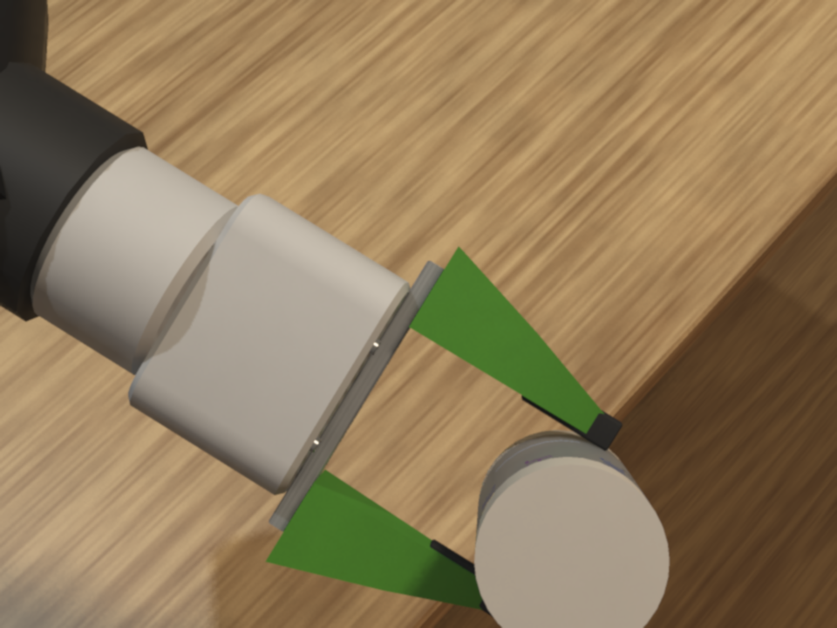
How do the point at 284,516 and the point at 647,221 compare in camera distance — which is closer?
the point at 284,516

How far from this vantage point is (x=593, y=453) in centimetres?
39.1

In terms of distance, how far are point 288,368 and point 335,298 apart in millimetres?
25

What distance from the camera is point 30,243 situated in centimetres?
39.1

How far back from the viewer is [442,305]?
0.405 metres

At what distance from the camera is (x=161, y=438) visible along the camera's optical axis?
0.704m

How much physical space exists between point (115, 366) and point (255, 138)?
0.164 m

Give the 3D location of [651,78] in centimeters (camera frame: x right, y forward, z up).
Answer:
(14.0, 81.8, 14.1)

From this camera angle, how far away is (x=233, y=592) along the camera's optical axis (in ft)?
2.172

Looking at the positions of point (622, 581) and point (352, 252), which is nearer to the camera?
point (622, 581)

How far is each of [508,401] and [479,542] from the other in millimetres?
352

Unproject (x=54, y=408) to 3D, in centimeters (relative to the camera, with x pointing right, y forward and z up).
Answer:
(-19.0, 71.3, -4.9)

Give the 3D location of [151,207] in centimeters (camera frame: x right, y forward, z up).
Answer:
(-7.8, 39.7, 3.1)

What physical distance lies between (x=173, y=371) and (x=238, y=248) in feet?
0.135

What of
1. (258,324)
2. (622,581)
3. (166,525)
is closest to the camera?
(622,581)

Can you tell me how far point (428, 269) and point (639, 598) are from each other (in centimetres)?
11.7

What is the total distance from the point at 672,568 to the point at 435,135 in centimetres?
67.3

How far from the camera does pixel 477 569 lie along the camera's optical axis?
36.1 cm

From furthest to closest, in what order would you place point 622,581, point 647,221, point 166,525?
point 647,221
point 166,525
point 622,581

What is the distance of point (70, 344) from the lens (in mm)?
732

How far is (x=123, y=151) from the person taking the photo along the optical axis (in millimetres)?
413

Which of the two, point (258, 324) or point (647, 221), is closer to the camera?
point (258, 324)

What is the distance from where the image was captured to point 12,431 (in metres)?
0.707
